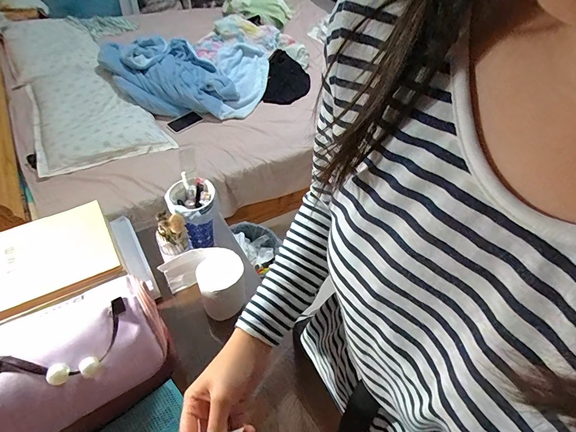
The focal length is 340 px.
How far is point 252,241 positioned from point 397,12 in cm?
119.9

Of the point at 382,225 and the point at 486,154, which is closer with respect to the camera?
the point at 486,154

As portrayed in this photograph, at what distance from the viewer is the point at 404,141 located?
20.4 centimetres

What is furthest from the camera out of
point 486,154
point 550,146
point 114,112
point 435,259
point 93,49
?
point 93,49

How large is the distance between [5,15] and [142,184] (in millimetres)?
1670

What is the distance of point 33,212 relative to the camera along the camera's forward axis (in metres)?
1.103

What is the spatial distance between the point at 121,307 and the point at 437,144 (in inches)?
17.85

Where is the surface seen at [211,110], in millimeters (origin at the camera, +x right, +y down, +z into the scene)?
(-356, -487, 1565)

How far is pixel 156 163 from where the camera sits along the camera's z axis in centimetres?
134.1

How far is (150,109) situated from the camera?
5.004 ft

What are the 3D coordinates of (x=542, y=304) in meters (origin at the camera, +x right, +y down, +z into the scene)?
(0.116, 0.040, 0.154)

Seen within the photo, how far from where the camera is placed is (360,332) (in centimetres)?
26.7

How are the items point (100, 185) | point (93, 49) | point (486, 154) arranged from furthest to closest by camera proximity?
1. point (93, 49)
2. point (100, 185)
3. point (486, 154)

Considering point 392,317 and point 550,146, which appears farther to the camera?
point 392,317

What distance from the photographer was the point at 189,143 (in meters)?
1.457

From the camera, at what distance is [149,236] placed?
0.784 metres

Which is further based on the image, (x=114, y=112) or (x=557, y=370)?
(x=114, y=112)

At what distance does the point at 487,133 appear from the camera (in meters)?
0.167

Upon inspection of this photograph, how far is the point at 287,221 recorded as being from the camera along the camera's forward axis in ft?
6.050

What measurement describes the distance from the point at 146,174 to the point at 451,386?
1.290m

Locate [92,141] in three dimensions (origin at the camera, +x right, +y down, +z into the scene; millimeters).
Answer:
(-758, -288, 1312)

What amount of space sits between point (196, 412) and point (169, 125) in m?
1.380

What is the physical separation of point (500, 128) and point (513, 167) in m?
0.020
